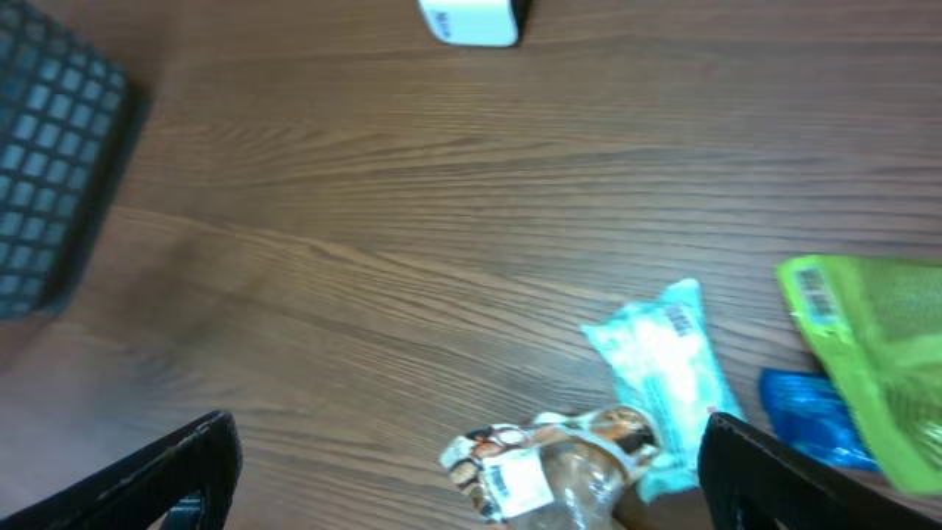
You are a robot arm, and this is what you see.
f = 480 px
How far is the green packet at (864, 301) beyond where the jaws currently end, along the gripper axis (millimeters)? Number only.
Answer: 176
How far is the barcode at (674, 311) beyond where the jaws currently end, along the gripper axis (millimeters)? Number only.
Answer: 208
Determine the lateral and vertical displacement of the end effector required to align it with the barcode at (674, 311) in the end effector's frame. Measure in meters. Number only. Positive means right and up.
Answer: +0.139, -0.092
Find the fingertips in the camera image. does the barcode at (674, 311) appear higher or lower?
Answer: higher
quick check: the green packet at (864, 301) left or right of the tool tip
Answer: right
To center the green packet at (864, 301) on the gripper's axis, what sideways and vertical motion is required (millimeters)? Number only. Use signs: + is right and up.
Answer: +236, -66
